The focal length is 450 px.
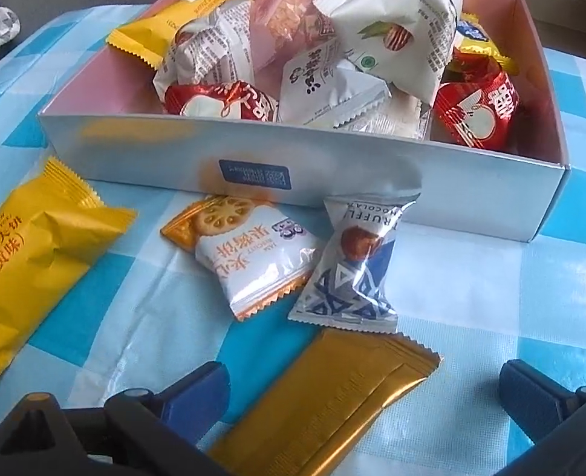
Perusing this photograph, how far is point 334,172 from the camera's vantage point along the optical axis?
7.05 inches

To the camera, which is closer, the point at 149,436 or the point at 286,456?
the point at 149,436

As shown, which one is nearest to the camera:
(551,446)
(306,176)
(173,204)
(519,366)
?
(551,446)

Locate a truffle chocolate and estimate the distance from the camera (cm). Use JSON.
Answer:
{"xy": [353, 268], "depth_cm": 15.6}

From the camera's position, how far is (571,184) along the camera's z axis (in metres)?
0.20

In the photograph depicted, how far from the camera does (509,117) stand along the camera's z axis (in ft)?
0.62

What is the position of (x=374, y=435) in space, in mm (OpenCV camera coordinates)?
(25, 65, 137)

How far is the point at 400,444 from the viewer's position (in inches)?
5.26

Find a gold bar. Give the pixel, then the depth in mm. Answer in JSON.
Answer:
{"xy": [332, 419], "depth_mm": 130}

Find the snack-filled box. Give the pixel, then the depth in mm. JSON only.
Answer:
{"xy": [368, 171], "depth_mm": 174}

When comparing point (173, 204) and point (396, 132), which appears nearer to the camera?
point (396, 132)

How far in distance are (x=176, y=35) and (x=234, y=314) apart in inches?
5.89

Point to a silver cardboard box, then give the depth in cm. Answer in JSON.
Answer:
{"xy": [308, 165], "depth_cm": 18.0}

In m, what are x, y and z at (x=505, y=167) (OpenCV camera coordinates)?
(0.077, -0.027, 0.152)

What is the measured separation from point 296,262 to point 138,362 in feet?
0.25

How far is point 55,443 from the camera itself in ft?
0.22

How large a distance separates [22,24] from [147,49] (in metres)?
0.32

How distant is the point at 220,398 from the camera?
134 millimetres

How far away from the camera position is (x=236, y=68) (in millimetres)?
215

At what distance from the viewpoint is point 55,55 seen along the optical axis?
1.106ft

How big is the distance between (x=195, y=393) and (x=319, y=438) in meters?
0.04

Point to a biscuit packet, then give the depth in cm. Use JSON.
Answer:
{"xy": [247, 256], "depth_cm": 17.7}
